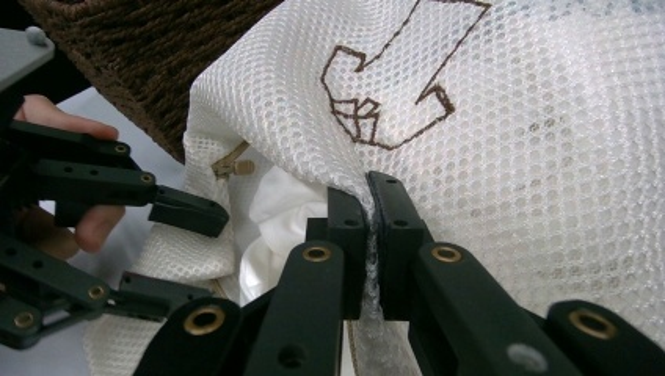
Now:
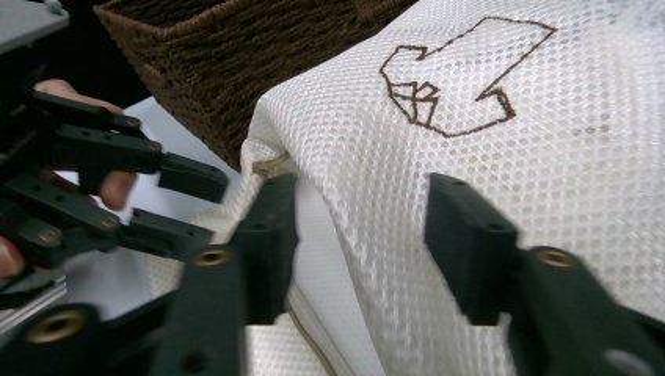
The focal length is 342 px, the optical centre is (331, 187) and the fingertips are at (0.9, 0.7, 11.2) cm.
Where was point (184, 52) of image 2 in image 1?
[100, 33]
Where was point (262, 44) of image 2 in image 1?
[196, 22]
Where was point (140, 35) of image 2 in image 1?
[52, 14]
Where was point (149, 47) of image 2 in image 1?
[65, 29]
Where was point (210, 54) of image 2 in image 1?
[134, 34]
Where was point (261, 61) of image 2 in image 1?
[196, 42]
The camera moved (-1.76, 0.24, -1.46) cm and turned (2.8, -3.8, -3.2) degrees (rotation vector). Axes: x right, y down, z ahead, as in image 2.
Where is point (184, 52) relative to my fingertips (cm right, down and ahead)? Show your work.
In image 1: (100, 33)
Lens distortion: small
With the camera's turn undone = (100, 33) rotated by (-2.8, 3.8, 3.2) degrees = (144, 47)
Disparity in x = 144 - 184 = -40 px
Pixels from centre = 144 - 331 = -187 px
Depth = (focal length * move right - pixels from centre * move ahead) / disparity = (342 * (-1.76) - (-187) * (-1.46)) / (-40) = (-601.92 - 273.02) / (-40) = -874.94 / (-40) = 21.9 cm
Right of the camera = (x - centre x) * depth / focal length = (184 - 331) * 21.9 / 342 = -9.4 cm
Down from the camera = (y - centre y) * depth / focal length = (52 - 187) * 21.9 / 342 = -8.6 cm
From the fingertips = (right, down, depth) - fingertips = (-9.4, -8.6, 21.9) - (0.9, 0.7, 11.2) = (-10.3, -9.3, 10.7) cm
Would closing now pinch that exact spot? no
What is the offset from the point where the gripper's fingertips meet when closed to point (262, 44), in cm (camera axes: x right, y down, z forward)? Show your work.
In image 1: (196, 22)
Lens distortion: small
With the camera's turn undone = (196, 22) rotated by (-2.8, 3.8, 3.2) degrees = (233, 39)
Disparity in x = 233 - 262 = -29 px
Pixels from centre = 233 - 331 = -98 px
Depth = (focal length * move right - pixels from centre * move ahead) / disparity = (342 * (-1.76) - (-98) * (-1.46)) / (-29) = (-601.92 - 143.08) / (-29) = -745 / (-29) = 25.7 cm
Right of the camera = (x - centre x) * depth / focal length = (262 - 331) * 25.7 / 342 = -5.2 cm
Down from the camera = (y - centre y) * depth / focal length = (44 - 187) * 25.7 / 342 = -10.7 cm
From the fingertips = (right, down, depth) - fingertips = (-5.2, -10.7, 25.7) - (0.9, 0.7, 11.2) = (-6.1, -11.4, 14.5) cm
Would closing now pinch that exact spot? no
